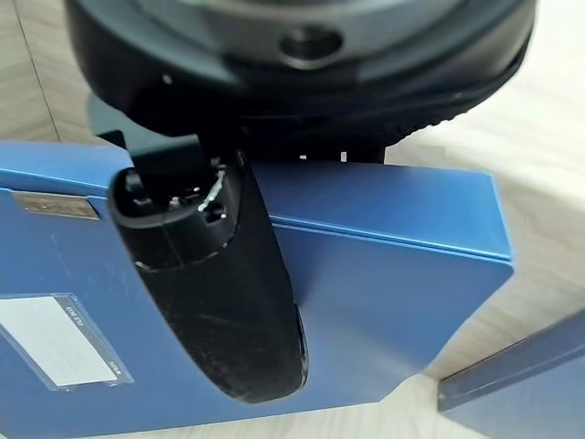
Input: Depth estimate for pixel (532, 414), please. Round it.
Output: About 0.23 meters
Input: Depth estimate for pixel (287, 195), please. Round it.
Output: About 0.07 meters
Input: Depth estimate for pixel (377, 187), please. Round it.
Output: About 0.08 meters
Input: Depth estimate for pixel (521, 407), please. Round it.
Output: About 0.23 meters
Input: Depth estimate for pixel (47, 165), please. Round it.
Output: About 0.07 meters
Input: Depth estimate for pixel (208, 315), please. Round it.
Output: About 0.06 meters
